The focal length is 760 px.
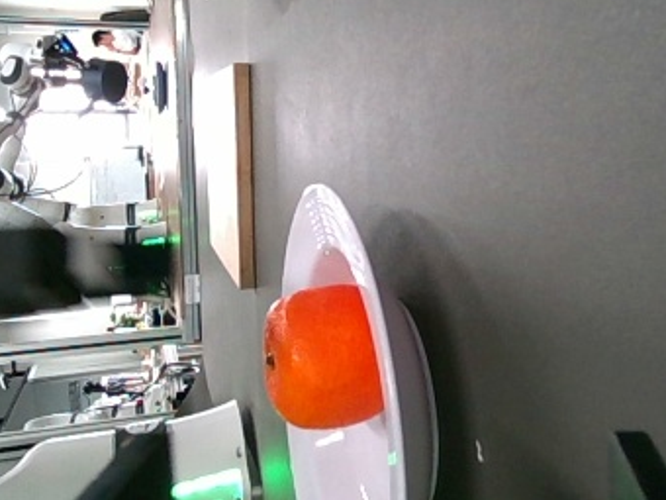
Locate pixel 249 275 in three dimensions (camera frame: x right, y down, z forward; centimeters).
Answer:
(-8.6, 2.6, 83.0)

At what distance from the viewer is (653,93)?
0.17m

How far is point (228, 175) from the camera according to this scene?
0.88 m

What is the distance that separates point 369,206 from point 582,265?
209mm

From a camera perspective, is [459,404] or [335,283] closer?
[459,404]

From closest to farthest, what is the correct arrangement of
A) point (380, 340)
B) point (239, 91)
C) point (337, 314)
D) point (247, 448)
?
point (380, 340)
point (337, 314)
point (239, 91)
point (247, 448)

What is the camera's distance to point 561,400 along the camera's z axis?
22.8 centimetres

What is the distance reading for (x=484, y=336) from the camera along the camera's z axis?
0.909 ft

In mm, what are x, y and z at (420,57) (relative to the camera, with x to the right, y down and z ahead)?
(38, -84, 325)

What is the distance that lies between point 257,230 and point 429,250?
1.552 feet

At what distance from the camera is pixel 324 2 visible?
480 millimetres

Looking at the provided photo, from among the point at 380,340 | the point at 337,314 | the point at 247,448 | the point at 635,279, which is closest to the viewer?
the point at 635,279

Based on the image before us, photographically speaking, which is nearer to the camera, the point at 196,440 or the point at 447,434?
the point at 447,434

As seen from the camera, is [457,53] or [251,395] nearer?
[457,53]

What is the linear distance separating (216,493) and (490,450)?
645 millimetres

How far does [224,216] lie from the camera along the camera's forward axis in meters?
0.95

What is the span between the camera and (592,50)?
197 mm

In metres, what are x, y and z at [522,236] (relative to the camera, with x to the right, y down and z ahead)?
(0.062, -0.005, 0.245)

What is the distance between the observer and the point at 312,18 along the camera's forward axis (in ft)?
1.68

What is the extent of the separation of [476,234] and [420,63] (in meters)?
0.09

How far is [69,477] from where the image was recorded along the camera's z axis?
31.47 inches

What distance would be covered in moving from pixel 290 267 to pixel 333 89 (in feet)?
0.38

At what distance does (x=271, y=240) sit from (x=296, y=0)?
0.24 m
